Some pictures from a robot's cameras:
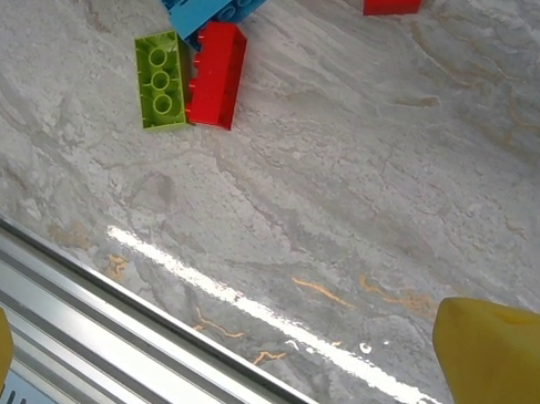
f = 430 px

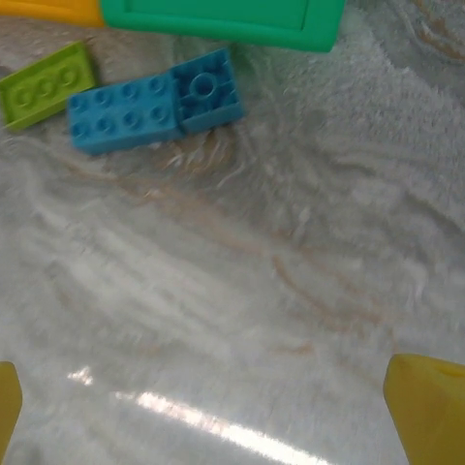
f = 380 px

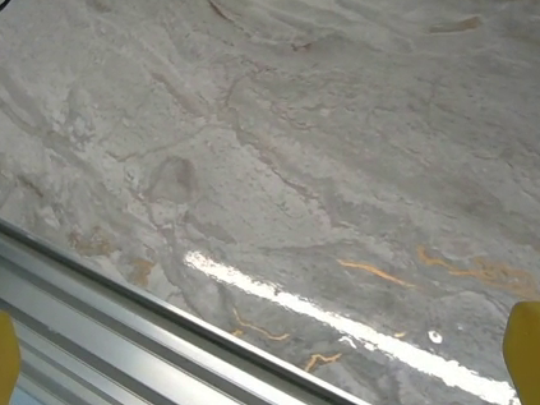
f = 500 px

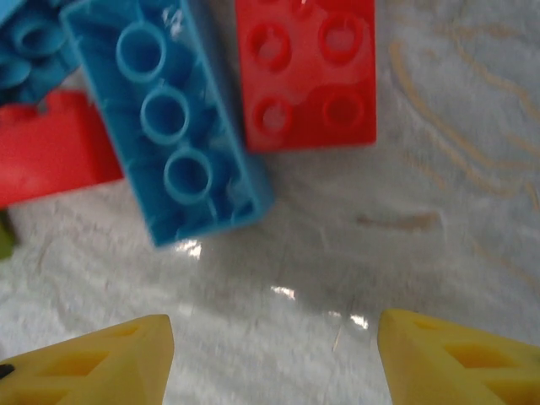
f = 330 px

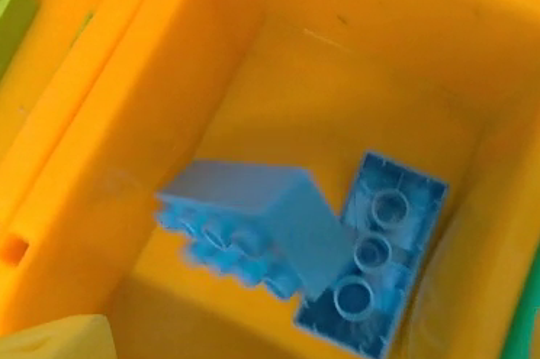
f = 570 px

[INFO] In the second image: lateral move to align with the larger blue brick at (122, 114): Left 4.2 centimetres
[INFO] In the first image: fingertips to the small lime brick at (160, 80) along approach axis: 22.0 centimetres
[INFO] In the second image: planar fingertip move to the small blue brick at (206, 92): Right 0.4 centimetres, up 5.4 centimetres
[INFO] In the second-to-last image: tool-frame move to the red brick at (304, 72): Right 0.7 centimetres, up 6.7 centimetres, forward 1.3 centimetres
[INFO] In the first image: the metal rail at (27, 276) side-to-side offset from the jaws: Left 14.9 centimetres
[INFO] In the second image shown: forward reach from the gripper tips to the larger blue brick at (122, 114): 14.5 centimetres
